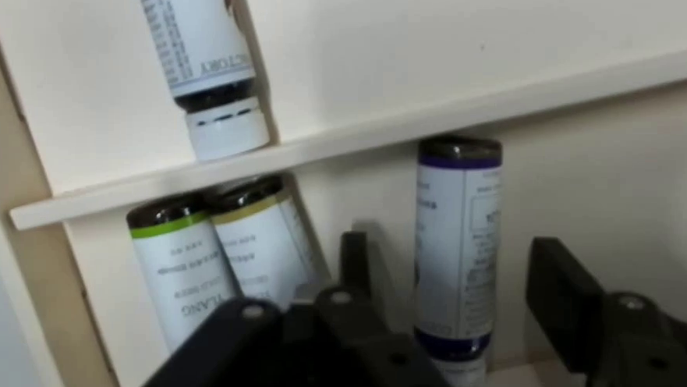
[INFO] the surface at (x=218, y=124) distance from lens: 15.7 cm.
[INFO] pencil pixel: Pencil not visible.
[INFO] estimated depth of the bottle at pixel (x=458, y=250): 16.4 cm.
